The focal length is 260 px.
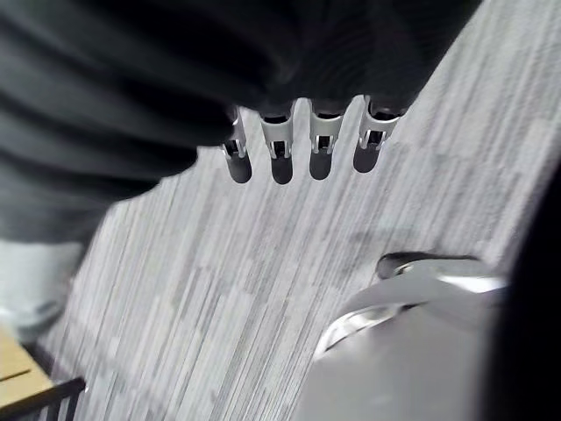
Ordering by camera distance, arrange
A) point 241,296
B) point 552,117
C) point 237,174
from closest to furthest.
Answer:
point 237,174 → point 552,117 → point 241,296

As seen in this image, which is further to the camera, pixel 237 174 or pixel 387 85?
pixel 237 174

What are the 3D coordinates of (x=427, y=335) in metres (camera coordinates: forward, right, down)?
(0.210, 0.122, 0.091)

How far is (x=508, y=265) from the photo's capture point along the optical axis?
0.491m

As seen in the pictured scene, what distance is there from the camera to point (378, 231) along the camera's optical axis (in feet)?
1.923

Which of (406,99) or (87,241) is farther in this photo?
(87,241)

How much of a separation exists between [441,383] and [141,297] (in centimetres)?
88.7

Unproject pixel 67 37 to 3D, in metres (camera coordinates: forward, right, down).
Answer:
(0.044, -0.034, -0.031)

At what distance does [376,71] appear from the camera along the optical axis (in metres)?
0.069

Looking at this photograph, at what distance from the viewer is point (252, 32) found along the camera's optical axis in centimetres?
5.3

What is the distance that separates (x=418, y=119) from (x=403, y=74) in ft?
1.953

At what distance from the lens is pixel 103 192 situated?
87 millimetres

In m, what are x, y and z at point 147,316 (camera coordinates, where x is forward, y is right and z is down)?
(0.851, -0.404, 0.306)

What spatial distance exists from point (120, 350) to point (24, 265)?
0.969m

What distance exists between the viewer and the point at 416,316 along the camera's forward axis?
0.750 ft

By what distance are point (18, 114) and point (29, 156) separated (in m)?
0.016

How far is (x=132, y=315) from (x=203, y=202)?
0.461 metres

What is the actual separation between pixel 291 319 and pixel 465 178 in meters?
0.491

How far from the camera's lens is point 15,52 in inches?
1.77

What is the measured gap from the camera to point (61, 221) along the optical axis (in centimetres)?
9.8

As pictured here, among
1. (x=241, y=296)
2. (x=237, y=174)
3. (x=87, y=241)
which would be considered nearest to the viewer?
(x=87, y=241)

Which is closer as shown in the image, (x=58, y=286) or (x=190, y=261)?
(x=58, y=286)

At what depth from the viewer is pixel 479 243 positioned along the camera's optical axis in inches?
20.11
